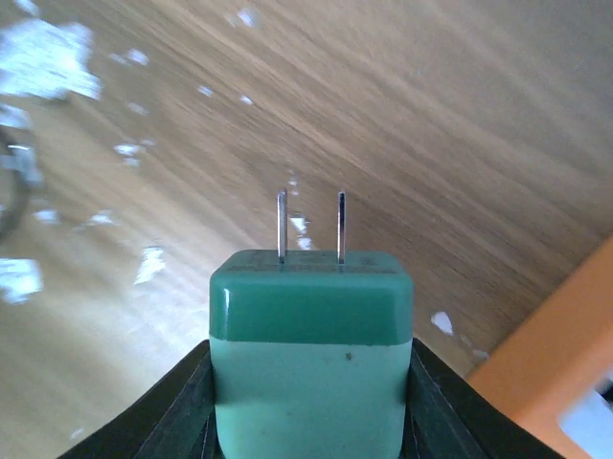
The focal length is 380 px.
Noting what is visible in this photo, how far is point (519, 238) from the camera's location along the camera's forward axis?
13.0 cm

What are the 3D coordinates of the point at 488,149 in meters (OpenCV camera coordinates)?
(0.062, -0.028, 0.128)

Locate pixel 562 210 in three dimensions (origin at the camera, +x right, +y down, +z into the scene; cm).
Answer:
(8.8, -0.7, 12.8)

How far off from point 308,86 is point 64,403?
15.7cm

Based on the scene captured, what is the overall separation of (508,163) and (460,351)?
6.9 centimetres

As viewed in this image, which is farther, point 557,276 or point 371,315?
point 557,276

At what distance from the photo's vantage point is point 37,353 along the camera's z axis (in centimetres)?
14.9

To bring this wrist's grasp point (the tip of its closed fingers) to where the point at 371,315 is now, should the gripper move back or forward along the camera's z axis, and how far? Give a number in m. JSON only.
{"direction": "back", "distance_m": 0.020}

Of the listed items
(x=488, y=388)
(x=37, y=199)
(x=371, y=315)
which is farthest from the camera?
(x=37, y=199)

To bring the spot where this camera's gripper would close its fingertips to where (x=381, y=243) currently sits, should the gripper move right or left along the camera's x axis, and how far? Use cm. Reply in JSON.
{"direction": "right", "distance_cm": 2.6}

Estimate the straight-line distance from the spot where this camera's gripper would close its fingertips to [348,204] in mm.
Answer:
58

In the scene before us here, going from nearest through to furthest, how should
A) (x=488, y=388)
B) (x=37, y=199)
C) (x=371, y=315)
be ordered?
(x=371, y=315)
(x=488, y=388)
(x=37, y=199)

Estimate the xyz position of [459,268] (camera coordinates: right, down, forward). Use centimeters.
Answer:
(5.4, 1.3, 13.2)

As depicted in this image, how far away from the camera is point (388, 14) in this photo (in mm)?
126

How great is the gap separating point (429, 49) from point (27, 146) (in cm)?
15.2

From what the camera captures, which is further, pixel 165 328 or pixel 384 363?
pixel 165 328

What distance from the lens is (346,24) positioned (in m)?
0.128

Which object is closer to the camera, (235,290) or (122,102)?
(235,290)

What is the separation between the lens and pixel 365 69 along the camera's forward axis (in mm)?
129

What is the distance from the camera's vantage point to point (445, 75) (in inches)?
4.98

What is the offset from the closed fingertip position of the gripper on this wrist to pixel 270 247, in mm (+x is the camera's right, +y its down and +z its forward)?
(-14, -27, 42)

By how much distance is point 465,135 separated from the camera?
12.8 centimetres

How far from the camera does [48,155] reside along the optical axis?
0.141 meters

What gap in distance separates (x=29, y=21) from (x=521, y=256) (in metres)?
0.197

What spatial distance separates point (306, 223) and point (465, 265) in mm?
58

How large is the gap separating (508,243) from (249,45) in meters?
0.114

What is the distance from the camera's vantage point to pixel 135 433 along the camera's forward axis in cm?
5.2
